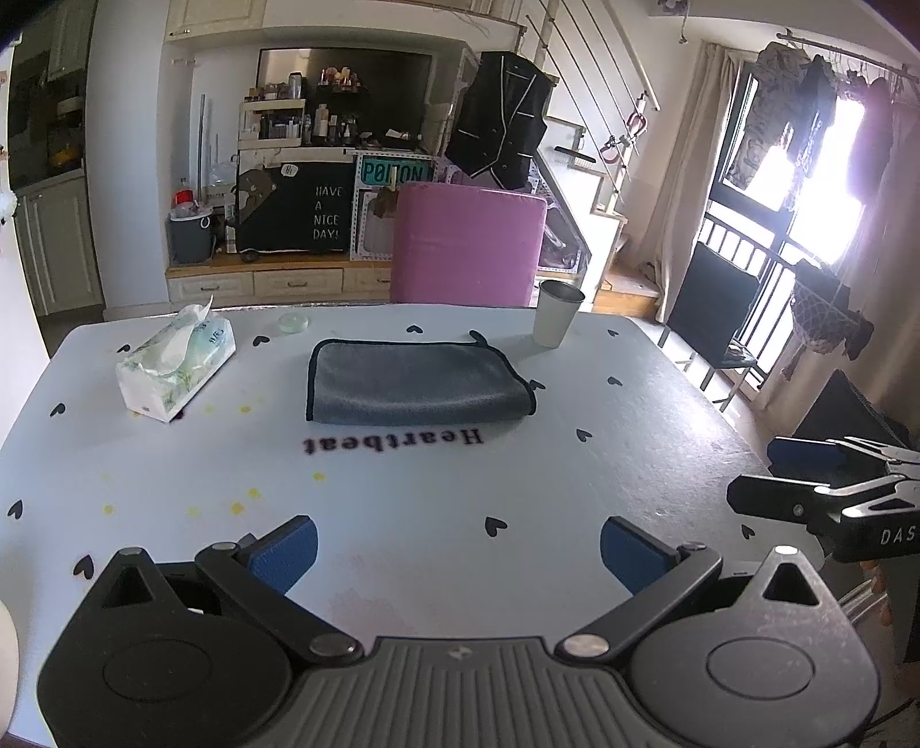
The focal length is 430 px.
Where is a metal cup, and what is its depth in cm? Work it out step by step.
Pixel: (557, 314)
Edges: (537, 305), (571, 323)
Size in the image = √((571 − 537)² + (323 − 305)²) = 38 px
Real size ≈ 6.7 cm
Distance = focal length × real size ÷ size in the image = 430 × 6.7 ÷ 38 = 75.8 cm
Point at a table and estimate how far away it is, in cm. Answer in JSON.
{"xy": [633, 461], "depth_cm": 56.7}
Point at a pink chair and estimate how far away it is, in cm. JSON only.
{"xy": [466, 245], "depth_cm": 197.6}
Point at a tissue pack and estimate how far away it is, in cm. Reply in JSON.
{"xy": [176, 369], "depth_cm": 45.3}
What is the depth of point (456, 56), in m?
1.560
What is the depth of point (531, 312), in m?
0.861
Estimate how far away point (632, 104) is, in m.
1.802
